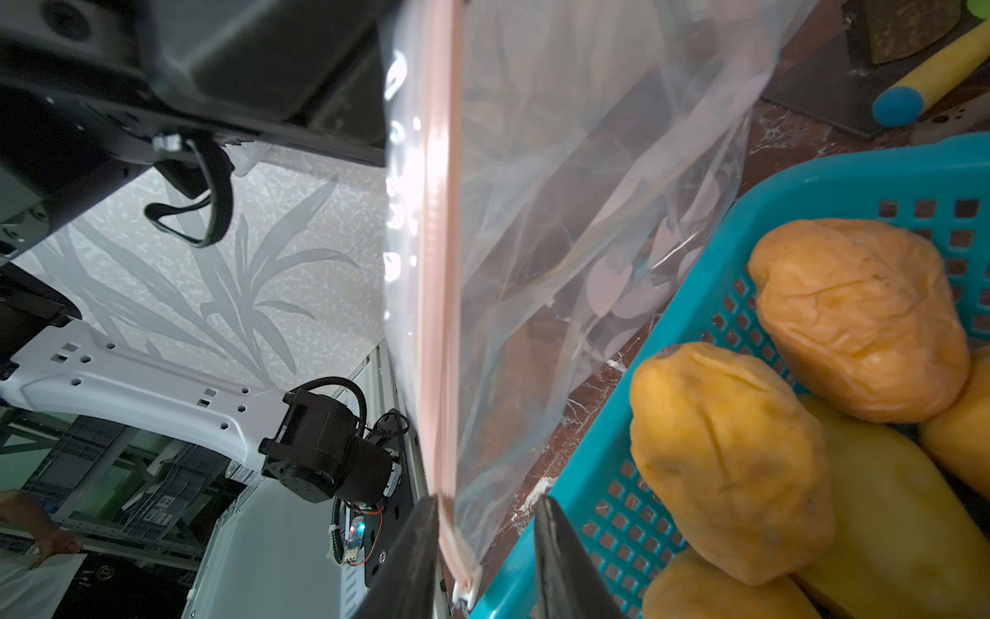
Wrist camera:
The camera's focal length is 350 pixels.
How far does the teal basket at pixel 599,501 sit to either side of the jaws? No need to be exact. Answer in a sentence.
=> The left/right displacement of the teal basket relative to the tool tip is 54 mm to the right.
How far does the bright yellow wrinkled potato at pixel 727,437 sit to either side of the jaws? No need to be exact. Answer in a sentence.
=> The left/right displacement of the bright yellow wrinkled potato at pixel 727,437 relative to the tool tip is 82 mm to the right.
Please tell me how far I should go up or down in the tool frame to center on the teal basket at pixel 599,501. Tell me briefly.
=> Move the gripper 60 mm down.
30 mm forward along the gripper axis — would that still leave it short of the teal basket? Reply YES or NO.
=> YES
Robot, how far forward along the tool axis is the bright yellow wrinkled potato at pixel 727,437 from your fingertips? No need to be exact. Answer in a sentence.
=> Projected onto the approach axis, the distance from the fingertips to the bright yellow wrinkled potato at pixel 727,437 comes to 26 mm.
